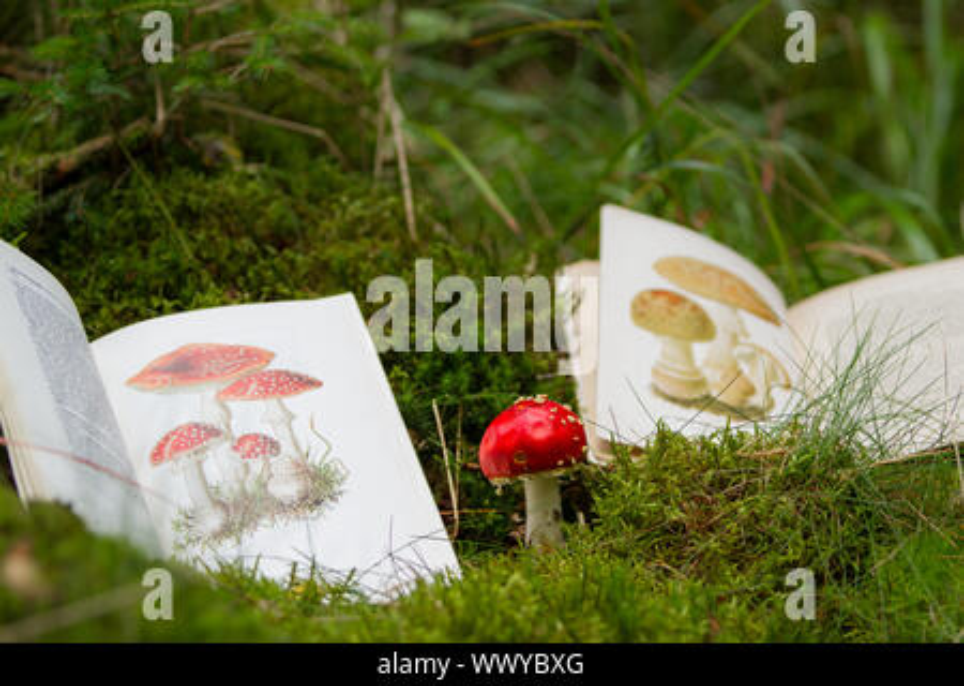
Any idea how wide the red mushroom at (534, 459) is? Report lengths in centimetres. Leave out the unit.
5.0
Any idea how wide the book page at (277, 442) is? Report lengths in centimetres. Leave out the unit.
14.2
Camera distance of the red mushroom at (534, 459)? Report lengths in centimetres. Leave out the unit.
63.4
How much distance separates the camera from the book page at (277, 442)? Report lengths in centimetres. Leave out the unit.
65.3
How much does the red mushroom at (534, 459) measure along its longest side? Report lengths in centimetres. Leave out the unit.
7.0
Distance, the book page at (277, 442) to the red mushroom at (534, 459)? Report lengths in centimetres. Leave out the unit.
12.5
